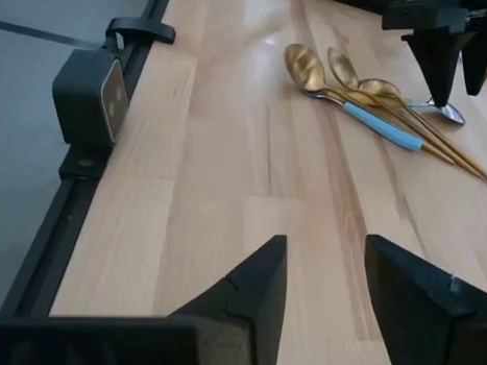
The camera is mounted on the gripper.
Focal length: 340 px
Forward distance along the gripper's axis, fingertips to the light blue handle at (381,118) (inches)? 10.1 in
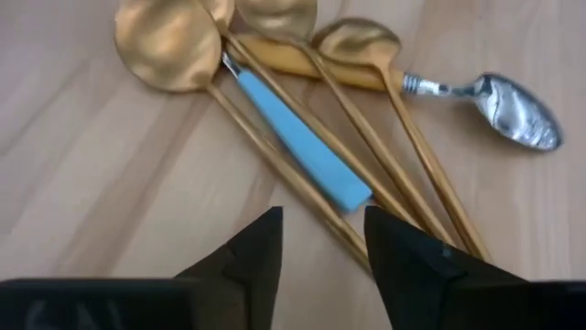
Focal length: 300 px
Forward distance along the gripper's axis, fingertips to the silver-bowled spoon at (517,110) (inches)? 2.2 in
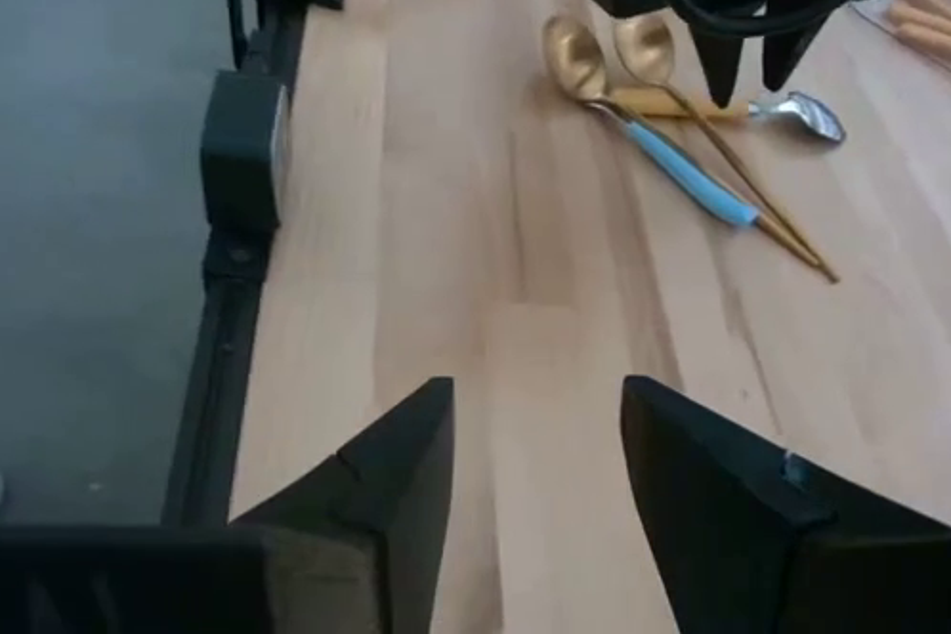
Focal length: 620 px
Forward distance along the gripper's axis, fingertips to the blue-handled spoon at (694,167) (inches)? 10.0 in
